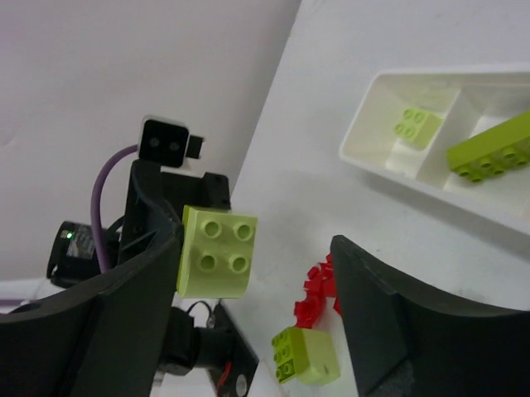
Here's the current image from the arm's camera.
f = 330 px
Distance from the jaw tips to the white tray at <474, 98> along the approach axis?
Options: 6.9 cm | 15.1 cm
15.1 cm

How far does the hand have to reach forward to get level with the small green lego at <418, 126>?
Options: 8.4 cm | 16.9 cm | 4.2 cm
16.9 cm

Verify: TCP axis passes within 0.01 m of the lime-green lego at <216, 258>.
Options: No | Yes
No

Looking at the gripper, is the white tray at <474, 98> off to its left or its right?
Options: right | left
right

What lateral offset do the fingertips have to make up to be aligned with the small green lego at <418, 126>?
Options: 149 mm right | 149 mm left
149 mm right

